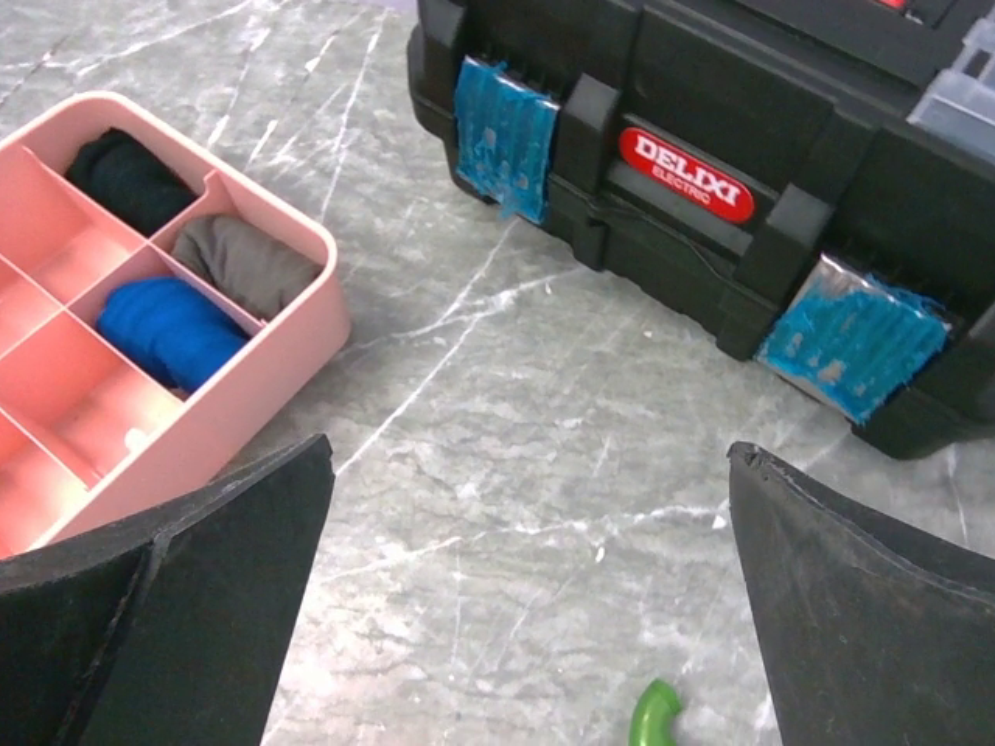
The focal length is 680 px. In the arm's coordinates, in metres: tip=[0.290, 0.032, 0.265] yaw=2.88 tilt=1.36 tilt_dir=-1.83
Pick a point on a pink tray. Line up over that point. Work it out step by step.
Pink tray: at (14, 473)
Where the gripper would land: (535, 622)
Gap right in the image ~ -0.319 m
Gap up in the image ~ 0.080 m
Image right, in the arm's axes = (cos(yaw), sin(yaw)) = (cos(2.88), sin(2.88)) = (-0.966, 0.259)
Image up, in the arm's axes = (-sin(yaw), cos(yaw)) = (-0.259, -0.966)
Move = gap right * image right + gap up * image up = -0.319 * (-0.966, 0.259) + 0.080 * (-0.259, -0.966) = (0.287, -0.160) m
New position = tip + move = (0.290, 0.032) + (0.287, -0.160) = (0.577, -0.128) m
Distance to move = sqrt(0.287**2 + (-0.160)**2) = 0.329 m
Already lined up (within 0.02 m)? 0.329 >= 0.02, so no
